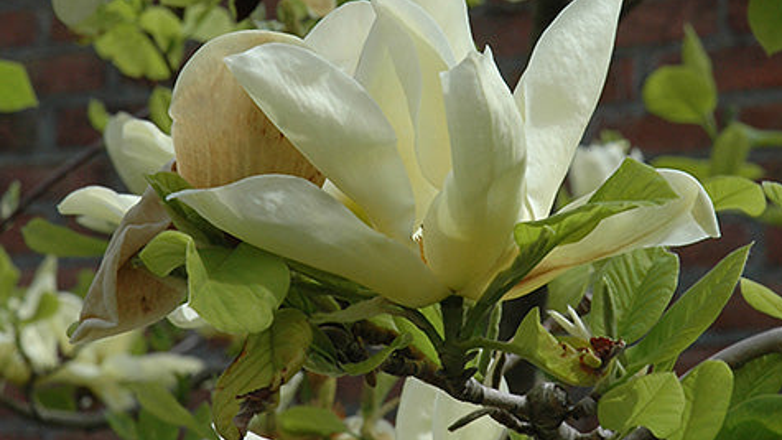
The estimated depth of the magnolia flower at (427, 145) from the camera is 56.2 cm.
